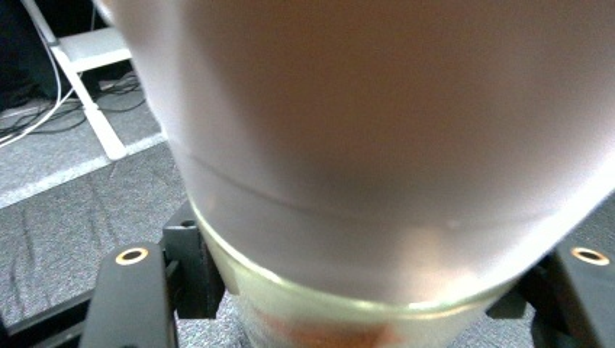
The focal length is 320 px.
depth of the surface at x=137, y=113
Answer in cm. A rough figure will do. 178 cm
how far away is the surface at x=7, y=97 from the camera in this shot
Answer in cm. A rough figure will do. 173 cm
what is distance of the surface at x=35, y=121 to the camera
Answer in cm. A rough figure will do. 166 cm
